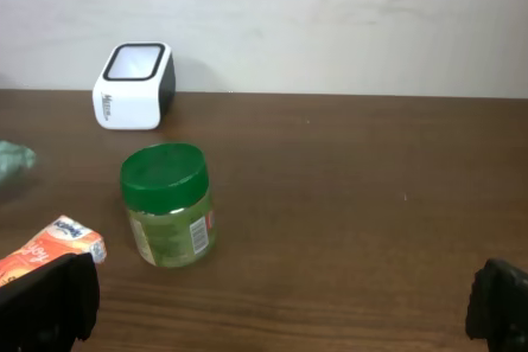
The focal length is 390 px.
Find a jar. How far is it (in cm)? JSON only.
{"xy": [164, 172], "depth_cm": 28.9}
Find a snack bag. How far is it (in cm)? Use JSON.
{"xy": [65, 237], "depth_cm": 30.6}
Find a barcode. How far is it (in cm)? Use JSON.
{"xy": [198, 228], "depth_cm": 30.4}
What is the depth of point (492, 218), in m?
0.36
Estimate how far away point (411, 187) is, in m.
0.41
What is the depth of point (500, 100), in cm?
59.8
